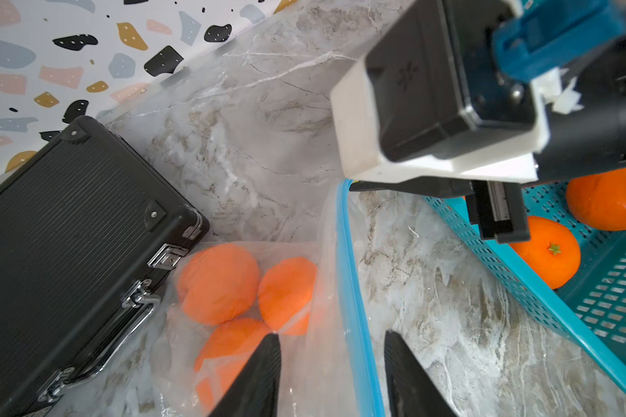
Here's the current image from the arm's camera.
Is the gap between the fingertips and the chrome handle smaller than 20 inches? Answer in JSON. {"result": true}
